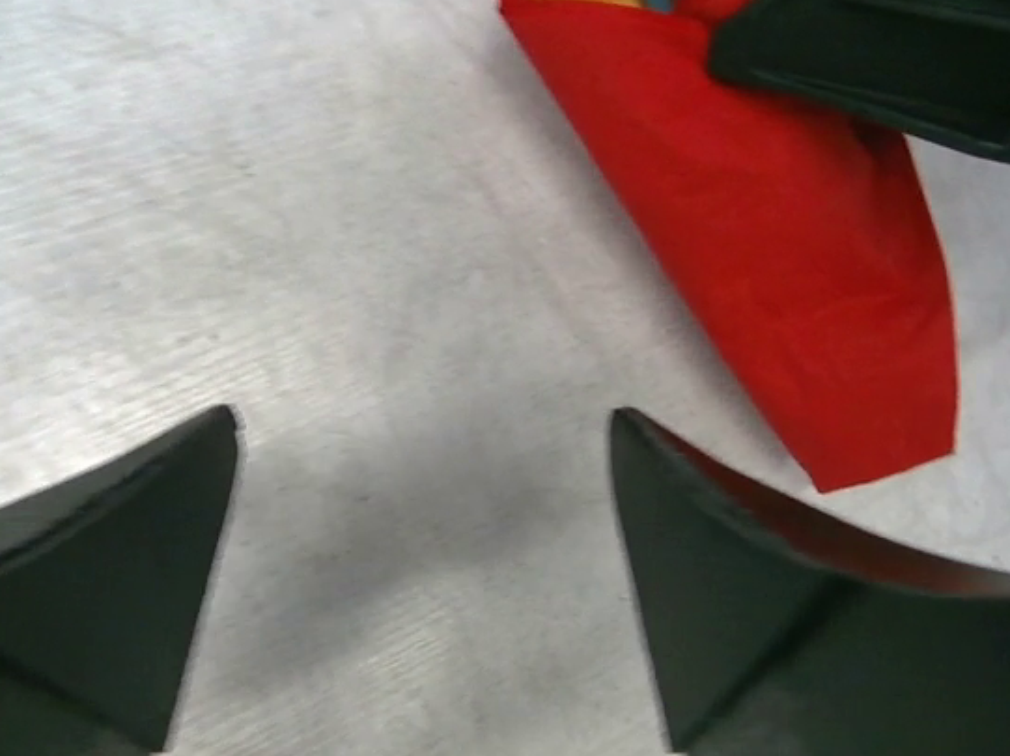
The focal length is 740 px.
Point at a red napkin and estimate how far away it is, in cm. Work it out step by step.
Pixel: (779, 208)
Opposite edges: (656, 13), (949, 450)
Size in the image = sqrt((949 - 656)^2 + (450 - 13)^2) = 526 px
Real size ≈ 14.5 cm
Distance = focal length * real size / size in the image = 740 * 14.5 / 526 = 20.4 cm
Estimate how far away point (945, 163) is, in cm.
28.1
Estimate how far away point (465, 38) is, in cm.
24.9
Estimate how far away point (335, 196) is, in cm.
23.3
